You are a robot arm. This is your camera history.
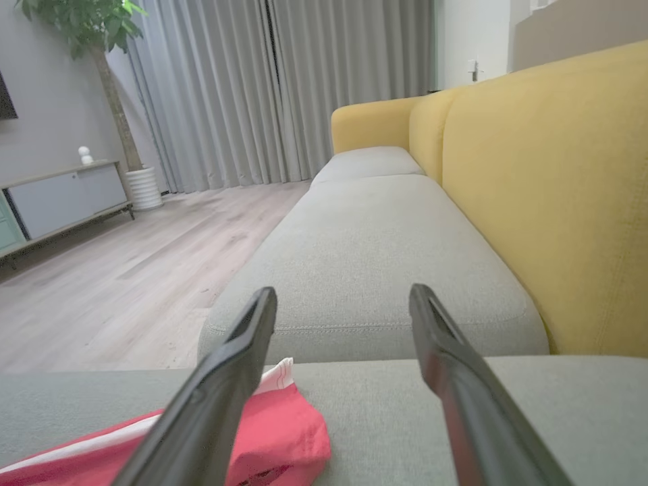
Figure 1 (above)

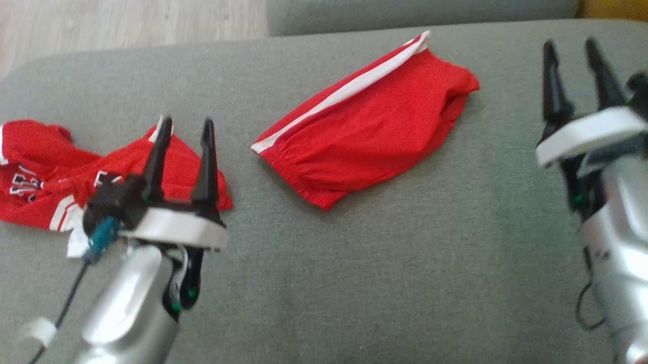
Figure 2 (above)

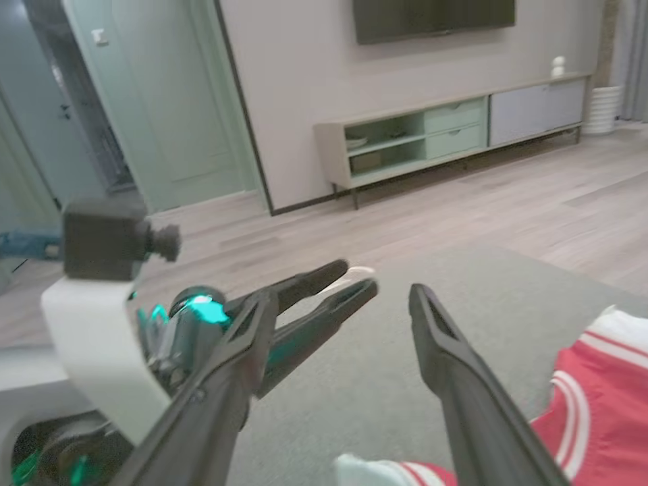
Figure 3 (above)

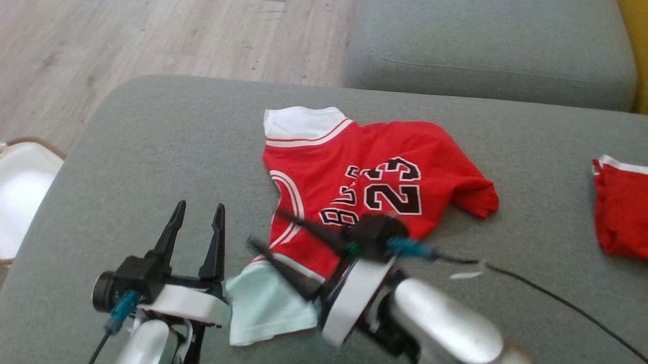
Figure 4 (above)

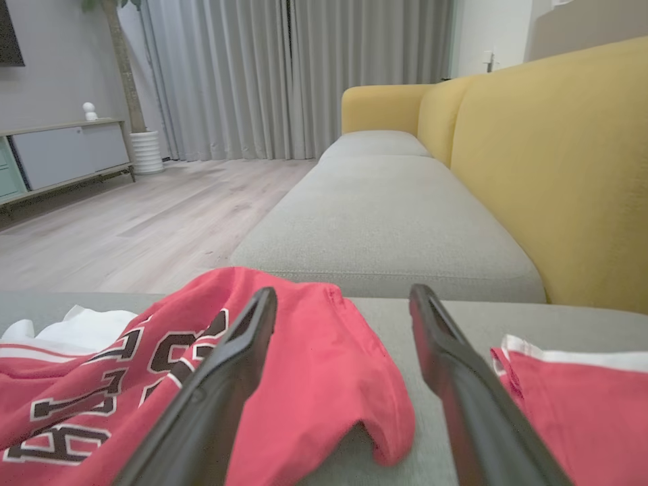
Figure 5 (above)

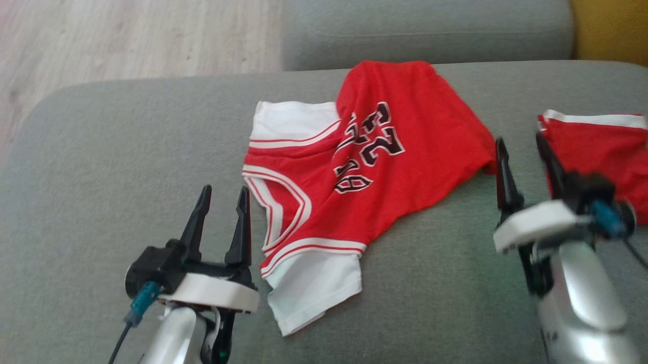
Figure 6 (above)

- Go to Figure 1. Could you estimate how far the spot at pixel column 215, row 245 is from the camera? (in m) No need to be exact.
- 2.0 m
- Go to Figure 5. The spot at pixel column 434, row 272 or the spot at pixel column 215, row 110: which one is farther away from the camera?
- the spot at pixel column 215, row 110
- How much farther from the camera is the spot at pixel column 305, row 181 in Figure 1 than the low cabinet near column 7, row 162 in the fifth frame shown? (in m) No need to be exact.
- 1.7 m
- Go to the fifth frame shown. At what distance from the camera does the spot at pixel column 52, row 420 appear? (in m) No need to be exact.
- 0.2 m
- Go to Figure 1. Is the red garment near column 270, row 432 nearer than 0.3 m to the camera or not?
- yes
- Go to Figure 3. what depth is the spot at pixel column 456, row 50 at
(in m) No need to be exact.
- 2.3 m
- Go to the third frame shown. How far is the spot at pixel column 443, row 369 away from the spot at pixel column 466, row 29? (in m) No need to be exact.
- 2.7 m
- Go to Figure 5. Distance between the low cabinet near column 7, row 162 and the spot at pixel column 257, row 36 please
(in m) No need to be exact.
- 2.3 m
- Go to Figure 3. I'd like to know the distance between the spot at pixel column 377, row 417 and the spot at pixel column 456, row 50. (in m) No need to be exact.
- 2.6 m
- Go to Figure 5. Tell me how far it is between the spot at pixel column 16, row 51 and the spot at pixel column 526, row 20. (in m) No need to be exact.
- 2.9 m
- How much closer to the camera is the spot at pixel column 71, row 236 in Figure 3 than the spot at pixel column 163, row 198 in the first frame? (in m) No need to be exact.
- 3.4 m
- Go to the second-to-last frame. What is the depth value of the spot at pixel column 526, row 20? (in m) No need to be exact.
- 1.4 m
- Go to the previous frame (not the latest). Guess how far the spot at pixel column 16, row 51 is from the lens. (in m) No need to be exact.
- 2.1 m
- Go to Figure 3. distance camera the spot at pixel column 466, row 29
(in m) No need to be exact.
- 2.2 m
